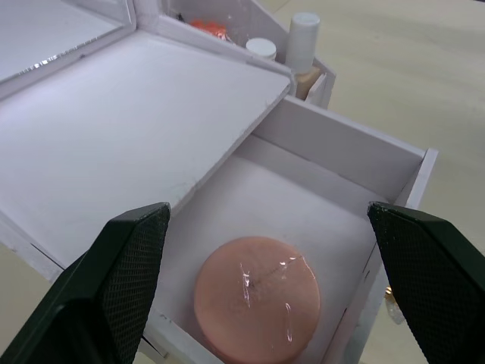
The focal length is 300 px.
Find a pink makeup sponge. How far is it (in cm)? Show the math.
Pixel: (258, 296)
Endpoints: (194, 300), (320, 300)
Apparent size = 320 - 194 = 126 px
True size ≈ 5.1 cm
Distance from the camera = focal length · true size / apparent size = 300 · 5.1 / 126 = 12.1 cm
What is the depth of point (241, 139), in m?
0.144
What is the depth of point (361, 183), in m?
0.180
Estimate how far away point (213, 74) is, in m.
0.176
